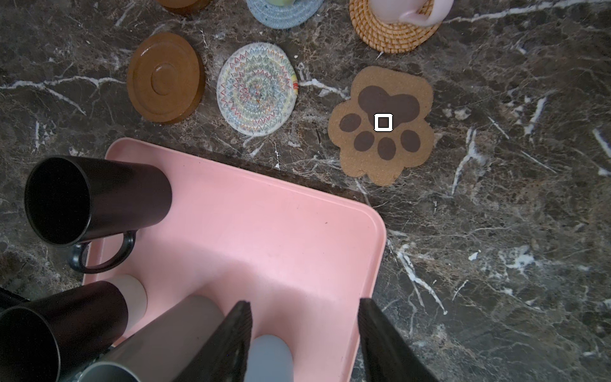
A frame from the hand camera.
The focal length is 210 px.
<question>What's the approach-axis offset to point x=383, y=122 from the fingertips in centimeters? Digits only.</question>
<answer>18.8</answer>
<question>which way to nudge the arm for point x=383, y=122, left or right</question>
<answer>right</answer>
